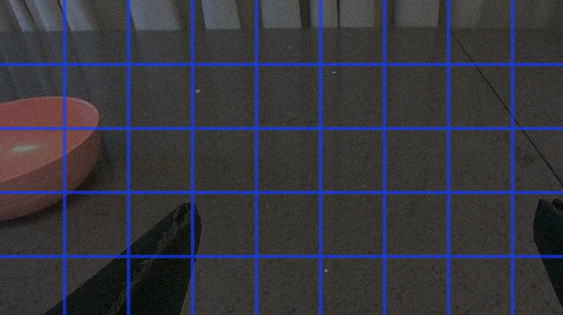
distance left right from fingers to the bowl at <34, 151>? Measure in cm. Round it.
left by 27 cm
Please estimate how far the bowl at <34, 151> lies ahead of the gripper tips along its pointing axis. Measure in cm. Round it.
23 cm
